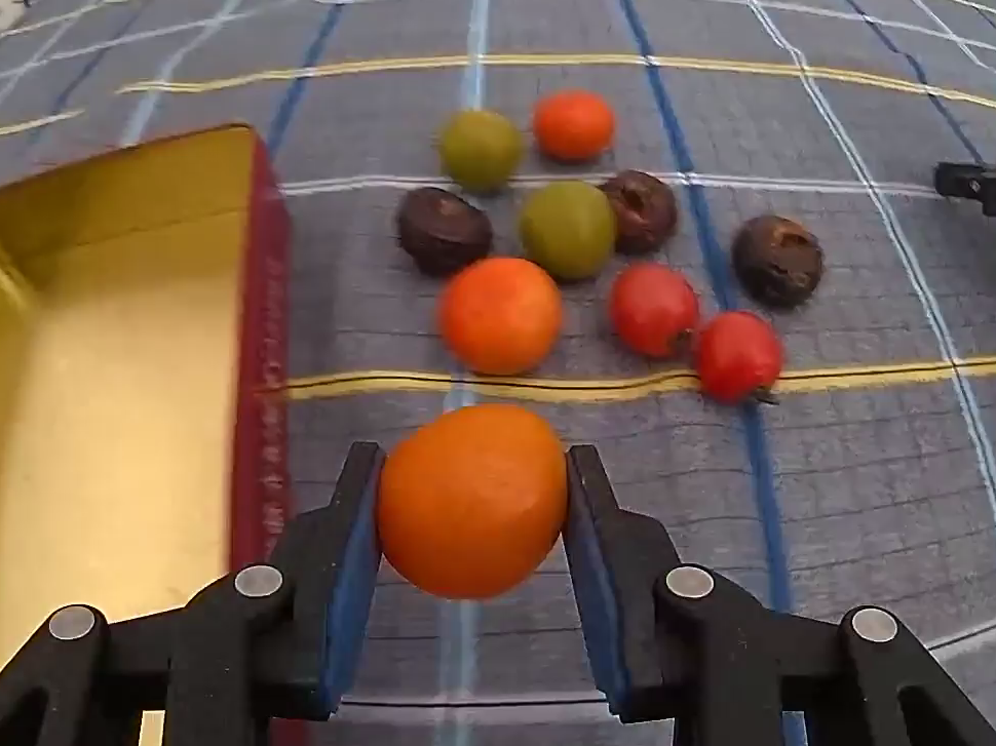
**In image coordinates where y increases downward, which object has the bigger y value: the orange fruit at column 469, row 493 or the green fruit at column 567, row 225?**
the orange fruit

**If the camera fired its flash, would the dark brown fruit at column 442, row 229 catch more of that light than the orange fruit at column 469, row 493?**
no

